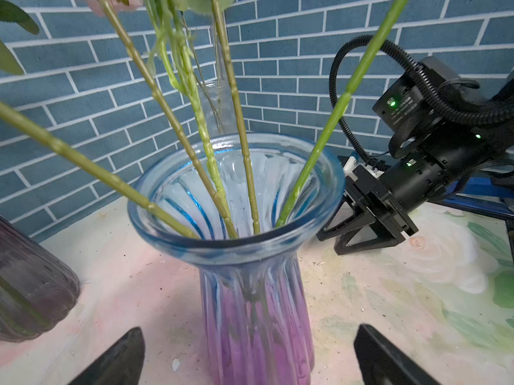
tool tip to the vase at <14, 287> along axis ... 12.7 centimetres
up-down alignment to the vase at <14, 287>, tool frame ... 11.0 centimetres down
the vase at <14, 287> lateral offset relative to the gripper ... 28.4 centimetres to the left
